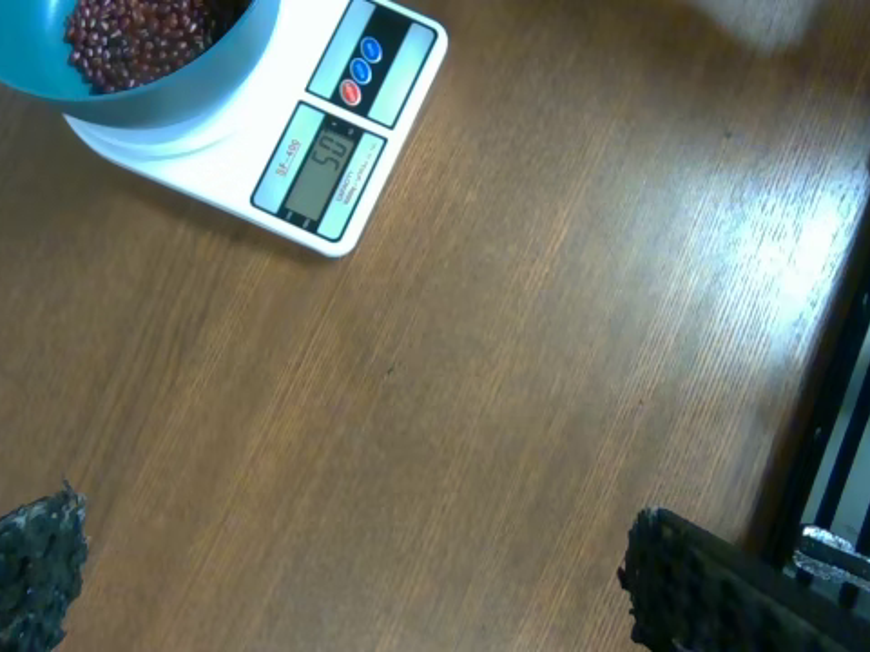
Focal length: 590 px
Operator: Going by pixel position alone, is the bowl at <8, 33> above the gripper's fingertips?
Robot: yes
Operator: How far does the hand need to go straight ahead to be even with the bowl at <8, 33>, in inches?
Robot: 10.4 inches
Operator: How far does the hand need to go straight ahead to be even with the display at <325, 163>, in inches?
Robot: 10.5 inches
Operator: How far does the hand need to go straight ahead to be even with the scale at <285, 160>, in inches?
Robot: 10.6 inches
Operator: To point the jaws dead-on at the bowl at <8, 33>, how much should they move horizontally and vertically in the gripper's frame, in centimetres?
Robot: left by 18.4 centimetres and up by 7.6 centimetres
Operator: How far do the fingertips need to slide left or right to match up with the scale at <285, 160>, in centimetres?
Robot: left by 4.5 centimetres
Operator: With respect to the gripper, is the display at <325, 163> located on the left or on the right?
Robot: left
